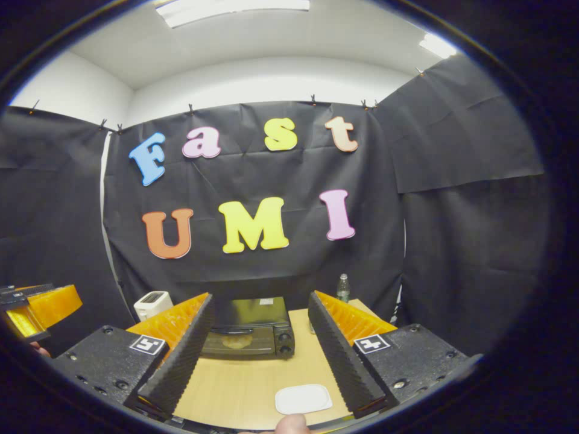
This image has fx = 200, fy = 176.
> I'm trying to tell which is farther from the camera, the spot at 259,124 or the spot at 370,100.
The spot at 370,100.
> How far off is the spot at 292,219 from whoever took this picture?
About 104.7 centimeters.
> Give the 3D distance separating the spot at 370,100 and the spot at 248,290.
About 187.5 centimeters.
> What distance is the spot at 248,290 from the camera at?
About 94.2 centimeters.
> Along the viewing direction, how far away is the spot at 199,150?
About 97.2 centimeters.
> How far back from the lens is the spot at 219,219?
About 97.6 centimeters.
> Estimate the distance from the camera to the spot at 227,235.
About 97.5 centimeters.
